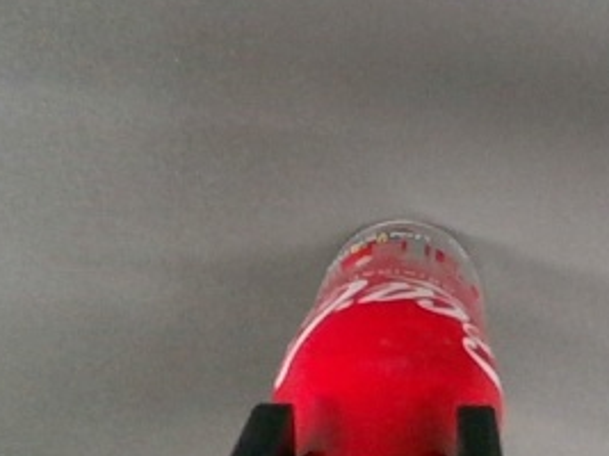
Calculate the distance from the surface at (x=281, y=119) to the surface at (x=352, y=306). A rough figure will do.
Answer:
Roughly 12 cm in a straight line.
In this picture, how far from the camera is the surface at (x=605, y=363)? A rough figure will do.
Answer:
The camera is 30 cm from the surface at (x=605, y=363).
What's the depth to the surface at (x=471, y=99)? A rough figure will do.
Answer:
Approximately 29 cm.
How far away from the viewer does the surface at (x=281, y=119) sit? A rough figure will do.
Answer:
Its depth is about 30 cm.
